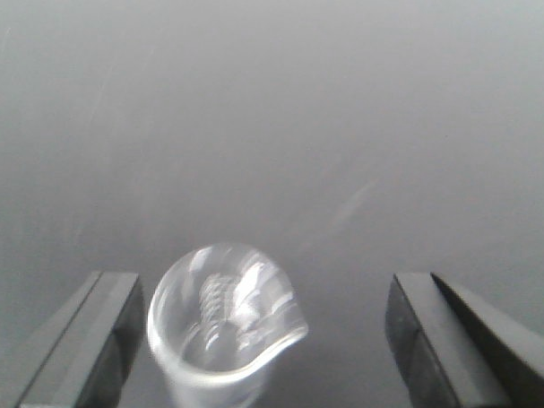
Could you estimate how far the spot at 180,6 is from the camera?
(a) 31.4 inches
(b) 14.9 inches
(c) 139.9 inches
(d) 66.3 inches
b
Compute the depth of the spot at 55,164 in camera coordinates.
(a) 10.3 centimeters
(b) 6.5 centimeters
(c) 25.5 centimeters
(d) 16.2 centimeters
c
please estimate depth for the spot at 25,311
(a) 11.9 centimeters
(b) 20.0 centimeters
b
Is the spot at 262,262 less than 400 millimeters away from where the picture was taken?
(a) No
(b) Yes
b
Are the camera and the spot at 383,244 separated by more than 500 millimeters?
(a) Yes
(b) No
b
